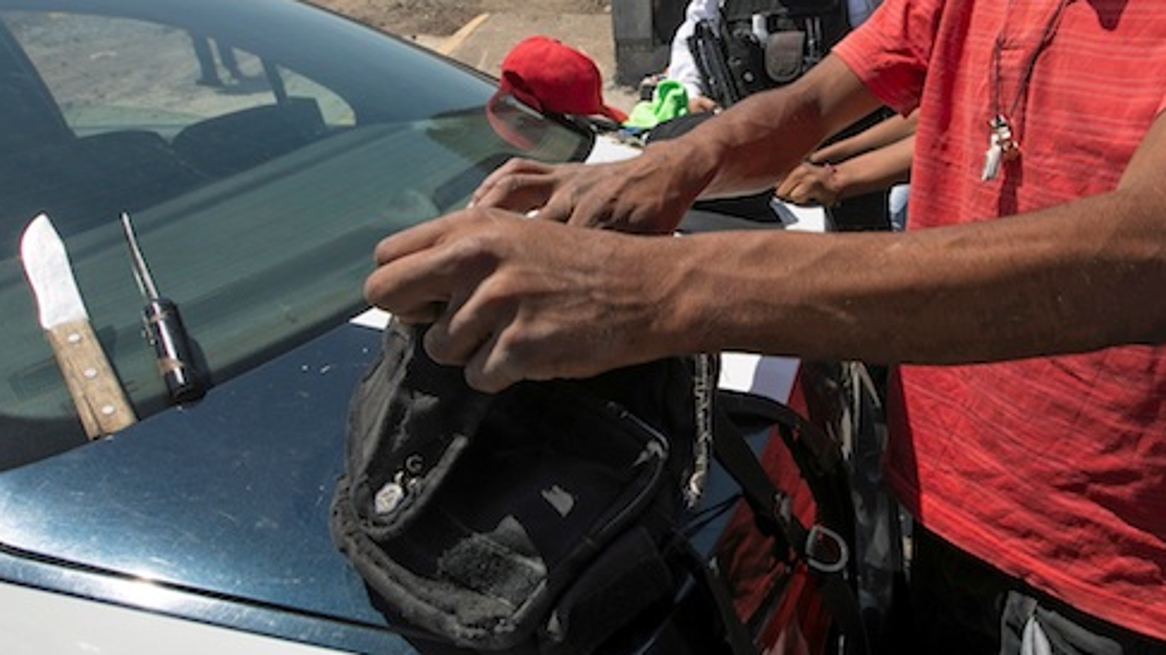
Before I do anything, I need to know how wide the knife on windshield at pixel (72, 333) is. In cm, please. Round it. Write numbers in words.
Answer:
Four centimetres
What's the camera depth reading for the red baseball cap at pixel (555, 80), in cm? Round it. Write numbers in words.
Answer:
One hundred sixty-three centimetres
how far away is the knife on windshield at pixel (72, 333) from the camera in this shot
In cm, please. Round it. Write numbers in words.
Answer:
One hundred three centimetres
